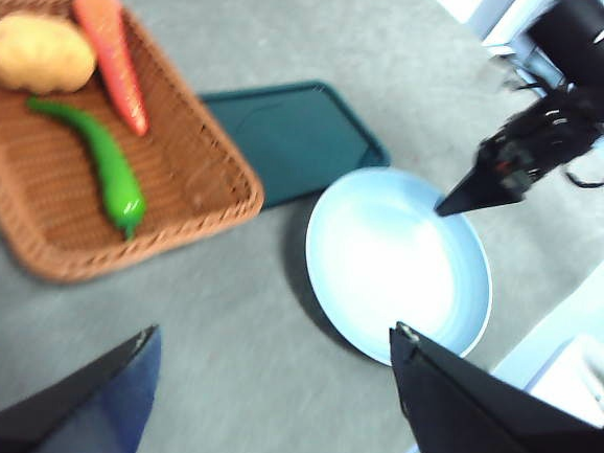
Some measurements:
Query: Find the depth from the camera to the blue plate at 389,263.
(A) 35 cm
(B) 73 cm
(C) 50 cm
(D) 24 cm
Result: C
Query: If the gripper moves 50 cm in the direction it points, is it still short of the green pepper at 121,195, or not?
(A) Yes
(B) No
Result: B
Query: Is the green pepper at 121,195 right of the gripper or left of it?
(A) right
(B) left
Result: B
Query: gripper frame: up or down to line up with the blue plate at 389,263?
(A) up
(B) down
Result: B
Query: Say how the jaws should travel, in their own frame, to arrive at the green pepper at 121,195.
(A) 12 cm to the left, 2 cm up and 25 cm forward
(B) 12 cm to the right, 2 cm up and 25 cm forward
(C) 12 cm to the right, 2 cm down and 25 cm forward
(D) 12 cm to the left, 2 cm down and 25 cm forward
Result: D
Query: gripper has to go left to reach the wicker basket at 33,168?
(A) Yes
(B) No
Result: A
